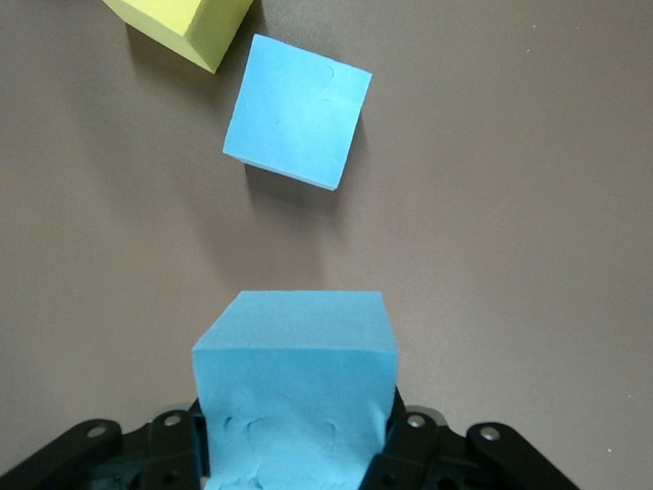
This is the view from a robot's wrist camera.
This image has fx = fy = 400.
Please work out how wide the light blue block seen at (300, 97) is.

Roughly 2.3 inches.

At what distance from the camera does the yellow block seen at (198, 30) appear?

The depth is 7.8 inches.

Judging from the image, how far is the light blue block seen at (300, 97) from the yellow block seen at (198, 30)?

Best guess: 2.5 inches.

